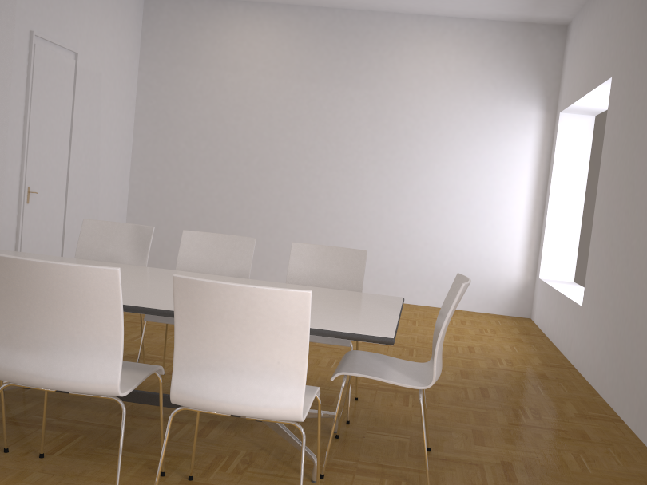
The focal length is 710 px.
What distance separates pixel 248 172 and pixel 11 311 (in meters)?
6.46

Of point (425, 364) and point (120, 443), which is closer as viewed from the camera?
point (120, 443)

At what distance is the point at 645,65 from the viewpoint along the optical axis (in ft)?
16.0

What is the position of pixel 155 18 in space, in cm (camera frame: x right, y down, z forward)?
(-210, -280, 897)

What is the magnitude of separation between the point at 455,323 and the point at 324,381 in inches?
126

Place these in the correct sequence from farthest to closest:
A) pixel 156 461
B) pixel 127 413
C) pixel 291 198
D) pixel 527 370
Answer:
pixel 291 198 → pixel 527 370 → pixel 127 413 → pixel 156 461

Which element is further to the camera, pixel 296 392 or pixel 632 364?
pixel 632 364

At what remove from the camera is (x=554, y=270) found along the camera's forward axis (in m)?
8.20

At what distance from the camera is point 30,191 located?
6.84 metres

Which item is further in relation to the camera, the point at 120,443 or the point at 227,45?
the point at 227,45

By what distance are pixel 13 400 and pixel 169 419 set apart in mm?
1644

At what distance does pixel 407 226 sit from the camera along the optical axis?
28.4ft

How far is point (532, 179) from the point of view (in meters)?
8.41

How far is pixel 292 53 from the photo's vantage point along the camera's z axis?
28.7 feet

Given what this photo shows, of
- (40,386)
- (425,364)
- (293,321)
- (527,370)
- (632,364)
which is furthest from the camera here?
(527,370)

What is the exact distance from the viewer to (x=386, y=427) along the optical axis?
3.88m

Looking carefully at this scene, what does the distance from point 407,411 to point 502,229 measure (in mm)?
4711

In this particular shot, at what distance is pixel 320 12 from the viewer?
8.67 m

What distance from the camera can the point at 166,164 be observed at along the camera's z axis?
9.05m

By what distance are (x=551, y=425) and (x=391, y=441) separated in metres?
1.16

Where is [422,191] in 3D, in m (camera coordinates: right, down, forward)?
(1.21, -0.63, 8.60)

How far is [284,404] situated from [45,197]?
217 inches

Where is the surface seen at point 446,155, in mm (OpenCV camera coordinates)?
(1494, -1048, 8534)
